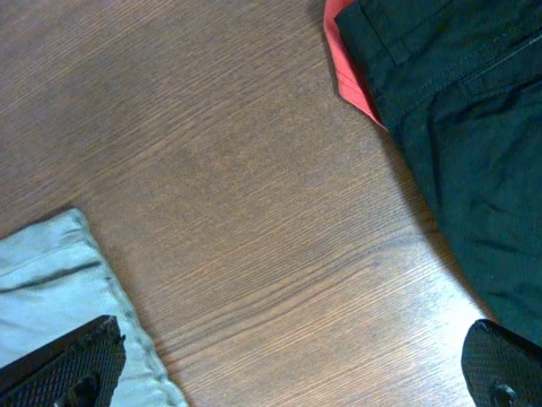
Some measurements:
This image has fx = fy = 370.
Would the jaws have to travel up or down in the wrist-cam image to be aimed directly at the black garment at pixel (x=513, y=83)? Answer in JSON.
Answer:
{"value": "up"}
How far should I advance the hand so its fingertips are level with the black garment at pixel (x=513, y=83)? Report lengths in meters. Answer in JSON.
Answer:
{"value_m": 0.199}
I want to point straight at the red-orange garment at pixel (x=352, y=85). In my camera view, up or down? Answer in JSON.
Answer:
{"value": "up"}
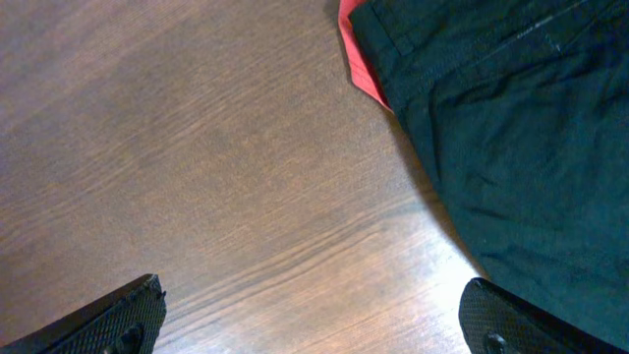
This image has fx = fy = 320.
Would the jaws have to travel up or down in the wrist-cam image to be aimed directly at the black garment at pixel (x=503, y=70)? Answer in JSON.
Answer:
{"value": "up"}
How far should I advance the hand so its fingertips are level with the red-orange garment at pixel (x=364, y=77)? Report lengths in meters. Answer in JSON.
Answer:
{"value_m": 0.233}
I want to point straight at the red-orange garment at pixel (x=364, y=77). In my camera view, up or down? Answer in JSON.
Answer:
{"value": "up"}
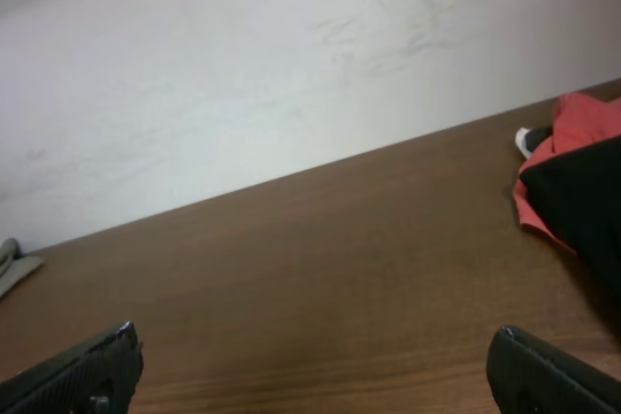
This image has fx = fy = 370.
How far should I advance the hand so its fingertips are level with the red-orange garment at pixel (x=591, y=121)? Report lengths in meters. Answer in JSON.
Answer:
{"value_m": 0.333}
